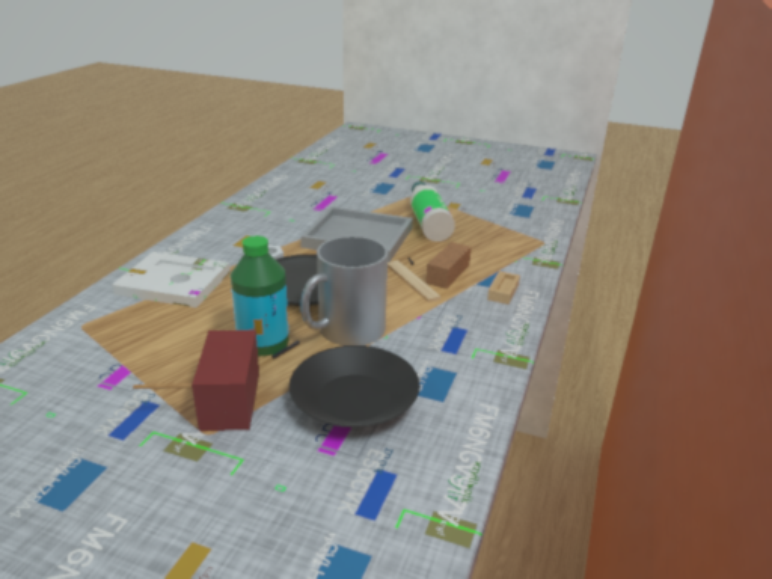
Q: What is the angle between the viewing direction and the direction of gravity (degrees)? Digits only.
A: 60
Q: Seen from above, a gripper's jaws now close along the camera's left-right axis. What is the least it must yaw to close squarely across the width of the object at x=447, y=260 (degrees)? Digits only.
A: 28
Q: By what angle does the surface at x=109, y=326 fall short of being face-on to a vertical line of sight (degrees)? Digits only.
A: 0
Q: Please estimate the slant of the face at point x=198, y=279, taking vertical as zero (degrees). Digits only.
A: 87
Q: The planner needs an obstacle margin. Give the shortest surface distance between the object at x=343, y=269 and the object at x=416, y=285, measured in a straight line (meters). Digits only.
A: 0.080
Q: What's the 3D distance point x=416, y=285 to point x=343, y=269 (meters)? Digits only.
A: 0.206
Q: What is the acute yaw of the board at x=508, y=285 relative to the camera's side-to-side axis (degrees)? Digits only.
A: 67
